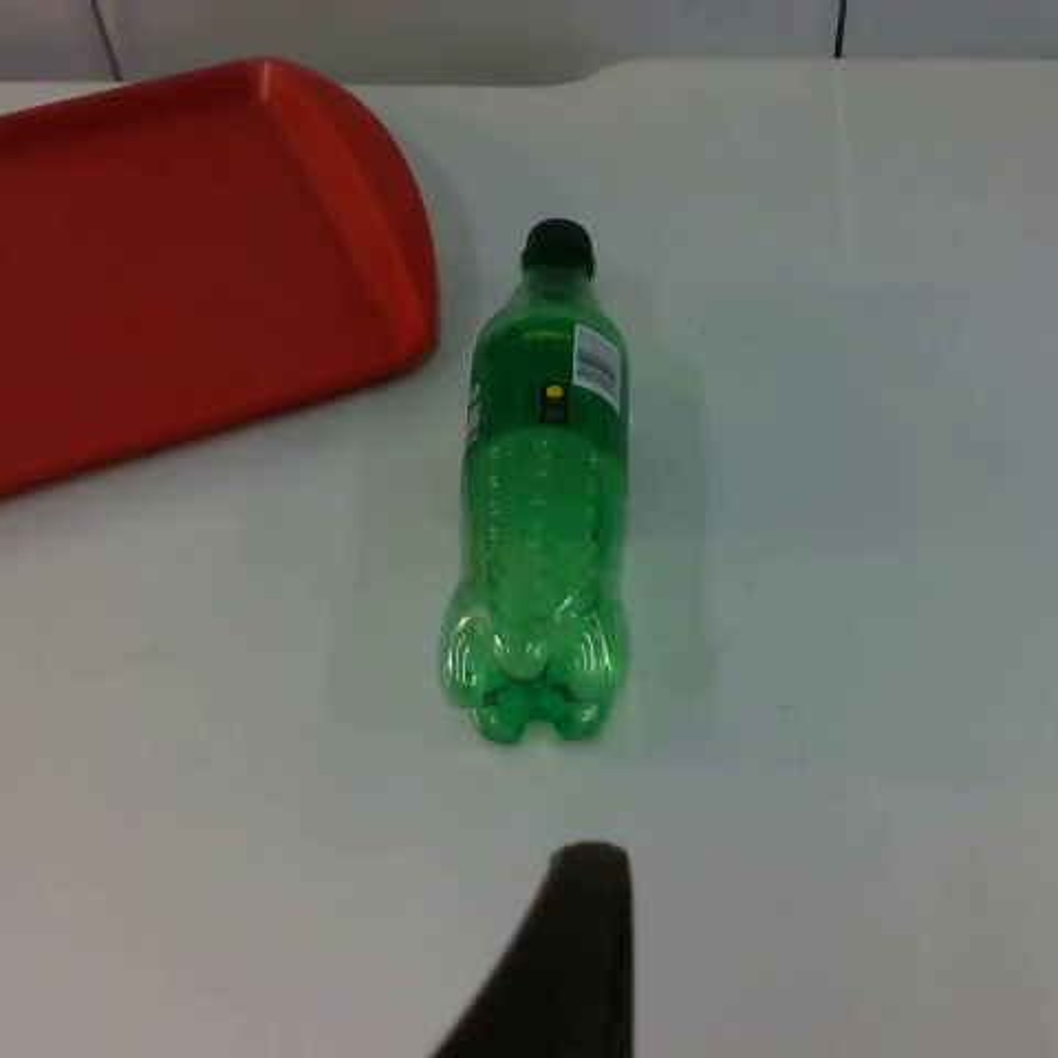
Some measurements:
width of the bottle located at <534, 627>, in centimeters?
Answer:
5.7
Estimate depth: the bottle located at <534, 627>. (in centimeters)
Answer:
42.6
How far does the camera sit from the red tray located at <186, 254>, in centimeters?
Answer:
62.2
